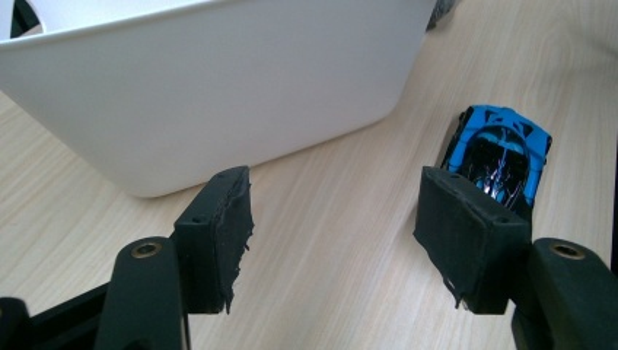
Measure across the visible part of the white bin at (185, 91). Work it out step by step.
Actual span ~ 24.2 cm
Opposite edges: (12, 98), (398, 98)
Span in pixels = 398 - 12 = 386 px
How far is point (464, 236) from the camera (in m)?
0.078
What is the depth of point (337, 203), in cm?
24.6
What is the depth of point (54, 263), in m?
0.224
